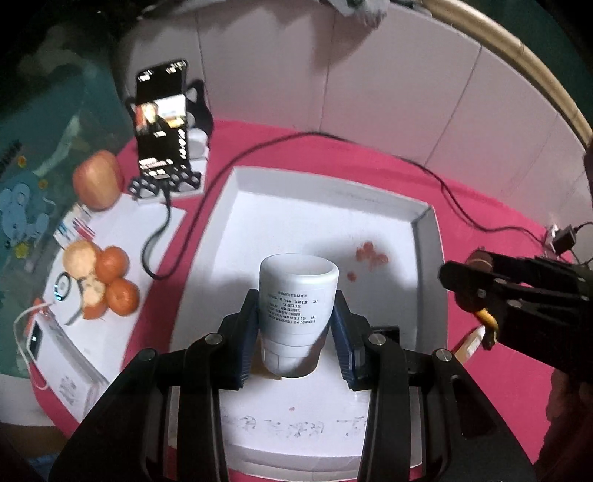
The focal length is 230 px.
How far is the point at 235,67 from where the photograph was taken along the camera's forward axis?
26.2 centimetres

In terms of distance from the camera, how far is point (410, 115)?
0.894 ft

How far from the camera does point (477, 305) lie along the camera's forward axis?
0.11m

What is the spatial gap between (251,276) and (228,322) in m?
0.15

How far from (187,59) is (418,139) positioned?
395 mm

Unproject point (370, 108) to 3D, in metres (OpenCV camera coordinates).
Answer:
(0.114, -0.199, 0.284)

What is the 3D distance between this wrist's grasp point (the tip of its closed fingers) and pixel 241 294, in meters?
0.11

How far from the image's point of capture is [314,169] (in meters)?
0.31

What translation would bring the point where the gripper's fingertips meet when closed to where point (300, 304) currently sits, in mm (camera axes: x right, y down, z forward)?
(3, -10, -41)

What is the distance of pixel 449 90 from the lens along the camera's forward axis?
0.21m

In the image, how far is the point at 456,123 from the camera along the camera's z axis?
9.82 inches

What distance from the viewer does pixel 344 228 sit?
0.27 meters

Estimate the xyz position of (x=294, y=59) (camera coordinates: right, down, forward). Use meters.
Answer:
(0.001, -0.253, 0.241)

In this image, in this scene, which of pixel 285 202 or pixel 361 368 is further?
pixel 285 202

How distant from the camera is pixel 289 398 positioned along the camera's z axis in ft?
0.59

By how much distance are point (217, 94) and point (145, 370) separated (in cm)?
39.3

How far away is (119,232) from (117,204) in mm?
55

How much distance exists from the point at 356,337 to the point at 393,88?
32.2 cm

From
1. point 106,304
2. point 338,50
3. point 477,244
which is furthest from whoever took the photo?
point 477,244

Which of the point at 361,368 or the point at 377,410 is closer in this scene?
the point at 377,410

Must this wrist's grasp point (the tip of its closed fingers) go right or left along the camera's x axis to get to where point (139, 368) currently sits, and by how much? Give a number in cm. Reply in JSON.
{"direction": "left", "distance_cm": 5.2}

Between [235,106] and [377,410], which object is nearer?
[377,410]

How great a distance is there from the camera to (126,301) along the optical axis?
18.7 centimetres

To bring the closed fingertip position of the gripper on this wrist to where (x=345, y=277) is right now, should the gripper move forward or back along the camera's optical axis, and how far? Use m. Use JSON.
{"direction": "forward", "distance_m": 0.112}

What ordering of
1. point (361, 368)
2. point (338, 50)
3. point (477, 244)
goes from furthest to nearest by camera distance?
point (477, 244), point (338, 50), point (361, 368)

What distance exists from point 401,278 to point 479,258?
120 millimetres

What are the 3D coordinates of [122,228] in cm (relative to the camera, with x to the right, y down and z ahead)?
(-23.4, -1.9, 24.9)
